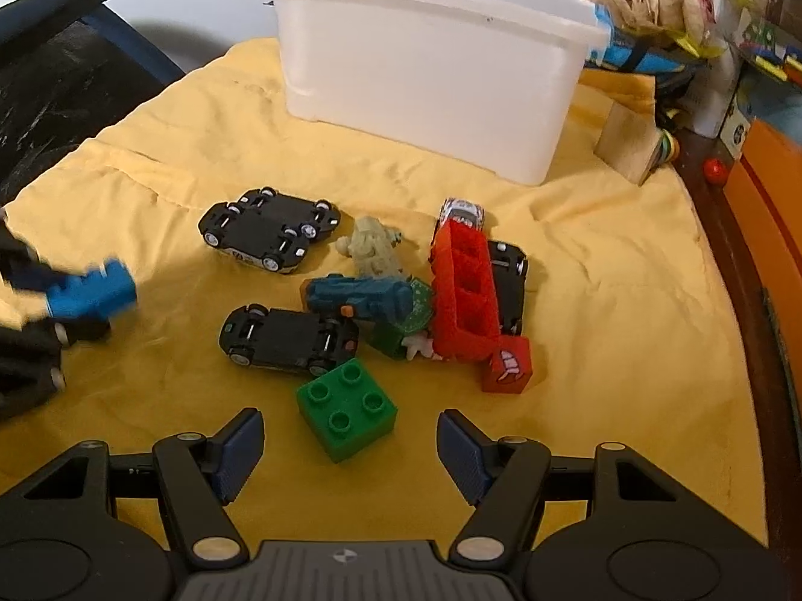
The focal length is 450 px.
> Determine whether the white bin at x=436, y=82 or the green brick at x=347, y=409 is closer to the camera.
the green brick
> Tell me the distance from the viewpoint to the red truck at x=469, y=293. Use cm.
20 centimetres
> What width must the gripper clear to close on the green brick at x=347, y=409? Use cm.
3 centimetres
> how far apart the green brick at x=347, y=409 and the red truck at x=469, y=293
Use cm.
7 centimetres
